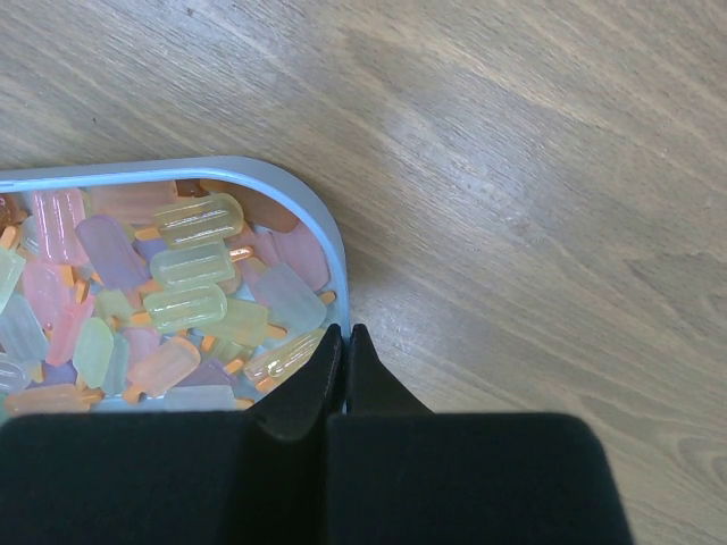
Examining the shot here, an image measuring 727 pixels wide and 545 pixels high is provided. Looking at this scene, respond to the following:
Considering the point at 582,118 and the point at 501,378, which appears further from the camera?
the point at 501,378

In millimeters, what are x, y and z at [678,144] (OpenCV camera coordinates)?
(111, -46, 157)

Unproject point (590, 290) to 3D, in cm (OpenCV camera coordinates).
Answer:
(8.9, 0.6, 17.6)

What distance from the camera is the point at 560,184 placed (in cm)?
16.1

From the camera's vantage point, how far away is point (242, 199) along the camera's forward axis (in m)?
0.15

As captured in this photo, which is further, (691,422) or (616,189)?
(691,422)

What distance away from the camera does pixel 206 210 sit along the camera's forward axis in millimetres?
149

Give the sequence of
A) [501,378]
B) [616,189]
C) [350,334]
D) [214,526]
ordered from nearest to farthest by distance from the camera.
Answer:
1. [214,526]
2. [350,334]
3. [616,189]
4. [501,378]

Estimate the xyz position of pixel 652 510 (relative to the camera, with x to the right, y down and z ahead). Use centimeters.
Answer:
(14.4, 11.9, 22.2)

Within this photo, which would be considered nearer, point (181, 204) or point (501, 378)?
point (181, 204)

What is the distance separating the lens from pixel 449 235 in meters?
0.17

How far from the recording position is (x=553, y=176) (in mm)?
160

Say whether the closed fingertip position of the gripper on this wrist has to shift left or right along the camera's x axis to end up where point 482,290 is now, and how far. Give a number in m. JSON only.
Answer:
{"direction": "right", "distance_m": 0.051}

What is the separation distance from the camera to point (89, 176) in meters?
0.14

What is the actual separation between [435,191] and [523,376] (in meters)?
0.09

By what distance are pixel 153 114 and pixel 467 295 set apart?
130mm

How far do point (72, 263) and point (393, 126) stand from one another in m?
0.12

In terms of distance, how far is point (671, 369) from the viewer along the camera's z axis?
0.19 m

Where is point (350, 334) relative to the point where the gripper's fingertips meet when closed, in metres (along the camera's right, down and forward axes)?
(0.001, -0.001, -0.012)

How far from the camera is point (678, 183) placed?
0.531ft

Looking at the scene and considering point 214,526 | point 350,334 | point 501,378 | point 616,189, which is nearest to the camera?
point 214,526

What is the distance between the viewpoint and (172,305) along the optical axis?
6.37 inches

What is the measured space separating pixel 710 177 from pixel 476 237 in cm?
8.8

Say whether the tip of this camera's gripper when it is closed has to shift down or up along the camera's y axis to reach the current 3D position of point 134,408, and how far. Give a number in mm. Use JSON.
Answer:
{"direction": "down", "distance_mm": 33}

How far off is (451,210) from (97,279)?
0.427 ft

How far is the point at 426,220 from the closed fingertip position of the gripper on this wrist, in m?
0.05

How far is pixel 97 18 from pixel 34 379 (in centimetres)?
13.3
